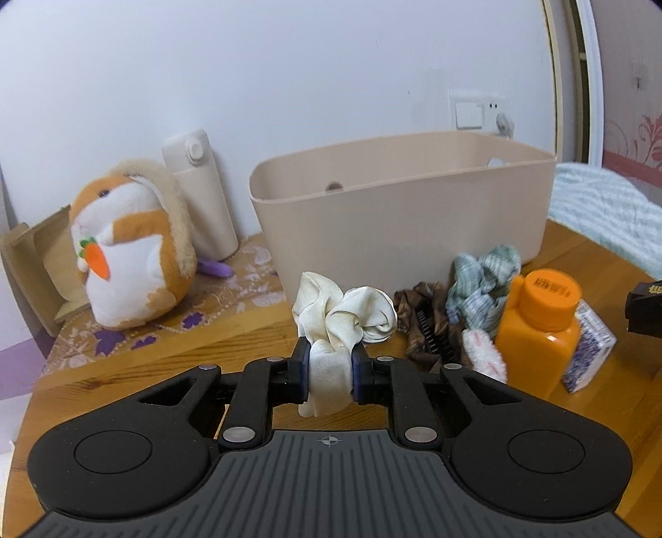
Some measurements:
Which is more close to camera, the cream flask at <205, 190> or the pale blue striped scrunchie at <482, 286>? the pale blue striped scrunchie
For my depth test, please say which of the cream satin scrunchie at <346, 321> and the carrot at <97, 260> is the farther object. the carrot
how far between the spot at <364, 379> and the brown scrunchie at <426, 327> approximately 94 mm
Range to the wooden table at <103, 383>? approximately 232 mm
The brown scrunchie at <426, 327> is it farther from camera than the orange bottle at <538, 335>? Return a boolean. true
